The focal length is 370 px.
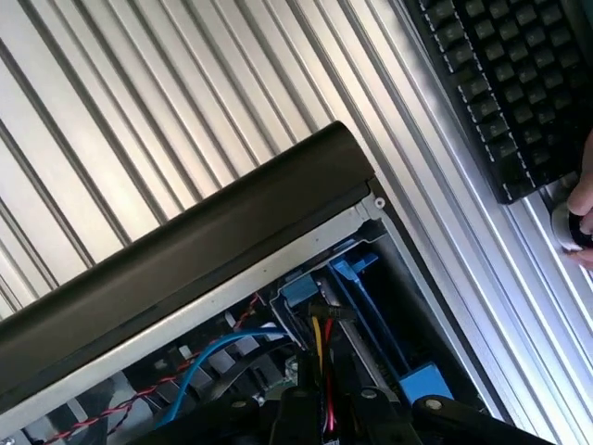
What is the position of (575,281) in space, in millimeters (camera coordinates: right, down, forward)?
(276, 54, 355)

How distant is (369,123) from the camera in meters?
0.33

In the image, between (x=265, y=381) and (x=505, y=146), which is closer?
(x=265, y=381)

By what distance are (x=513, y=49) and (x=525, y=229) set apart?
162 mm

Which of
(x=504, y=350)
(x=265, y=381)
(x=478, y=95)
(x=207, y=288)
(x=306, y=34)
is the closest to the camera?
(x=207, y=288)

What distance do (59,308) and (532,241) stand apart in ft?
1.26

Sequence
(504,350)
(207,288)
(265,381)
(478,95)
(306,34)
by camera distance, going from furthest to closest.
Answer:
(504,350)
(306,34)
(478,95)
(265,381)
(207,288)

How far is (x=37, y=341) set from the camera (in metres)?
0.17

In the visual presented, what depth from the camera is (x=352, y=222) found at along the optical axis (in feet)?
0.55

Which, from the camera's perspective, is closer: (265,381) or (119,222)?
(265,381)

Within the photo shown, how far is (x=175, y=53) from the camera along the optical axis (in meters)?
0.32

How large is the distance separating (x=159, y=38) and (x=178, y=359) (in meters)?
0.27

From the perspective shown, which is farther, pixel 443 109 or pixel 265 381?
pixel 443 109

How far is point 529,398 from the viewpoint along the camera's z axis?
14.35 inches

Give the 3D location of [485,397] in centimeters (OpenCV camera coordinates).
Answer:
(9.4, 8.4, 17.9)

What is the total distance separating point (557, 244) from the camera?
1.148 feet

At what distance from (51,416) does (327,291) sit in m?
0.15

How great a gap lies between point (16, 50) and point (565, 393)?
0.61m

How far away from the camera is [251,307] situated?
0.24 m

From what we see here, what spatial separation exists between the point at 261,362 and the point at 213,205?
13.0 centimetres

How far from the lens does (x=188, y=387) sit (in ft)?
0.81

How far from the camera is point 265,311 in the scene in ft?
0.79

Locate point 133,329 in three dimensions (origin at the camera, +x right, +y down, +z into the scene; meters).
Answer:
(-0.075, 0.048, 0.168)
